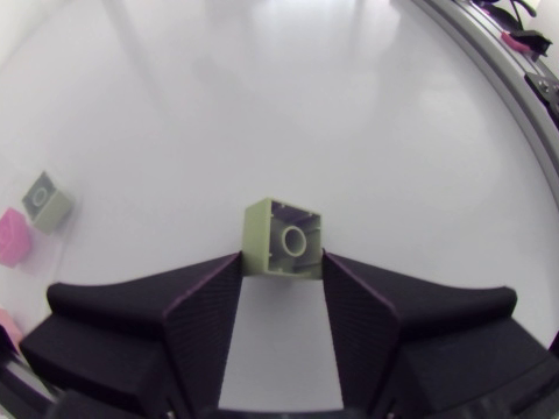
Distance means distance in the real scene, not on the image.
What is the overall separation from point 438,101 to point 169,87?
0.222m

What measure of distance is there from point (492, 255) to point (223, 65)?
0.247 m

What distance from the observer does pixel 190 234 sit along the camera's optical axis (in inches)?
5.50

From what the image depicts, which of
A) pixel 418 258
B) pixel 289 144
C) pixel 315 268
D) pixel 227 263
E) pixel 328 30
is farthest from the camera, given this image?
pixel 328 30

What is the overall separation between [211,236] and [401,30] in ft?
0.929

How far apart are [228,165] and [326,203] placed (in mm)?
62

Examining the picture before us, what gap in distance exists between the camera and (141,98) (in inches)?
7.17

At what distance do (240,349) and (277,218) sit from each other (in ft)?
0.226

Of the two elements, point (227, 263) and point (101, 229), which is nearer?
point (227, 263)

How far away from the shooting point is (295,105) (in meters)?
0.173

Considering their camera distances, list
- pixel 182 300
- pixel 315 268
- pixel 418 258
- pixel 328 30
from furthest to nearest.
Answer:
pixel 328 30, pixel 418 258, pixel 315 268, pixel 182 300

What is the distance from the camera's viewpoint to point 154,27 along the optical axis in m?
0.232

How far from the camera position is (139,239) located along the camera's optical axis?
5.46 inches

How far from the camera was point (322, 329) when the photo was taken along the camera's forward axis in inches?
4.73

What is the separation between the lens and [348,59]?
0.636 ft

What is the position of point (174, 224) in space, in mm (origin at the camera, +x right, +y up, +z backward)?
(-60, -9, -142)

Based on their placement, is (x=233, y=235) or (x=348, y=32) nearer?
(x=233, y=235)

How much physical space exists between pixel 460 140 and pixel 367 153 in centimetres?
8.4

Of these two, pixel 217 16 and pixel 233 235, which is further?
pixel 217 16

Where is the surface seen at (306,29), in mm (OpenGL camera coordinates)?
(27, 175, -214)

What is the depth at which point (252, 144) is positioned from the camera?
161mm

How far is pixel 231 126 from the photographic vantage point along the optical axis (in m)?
0.167

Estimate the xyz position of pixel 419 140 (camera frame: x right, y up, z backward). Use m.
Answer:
(0.098, 0.047, -0.161)
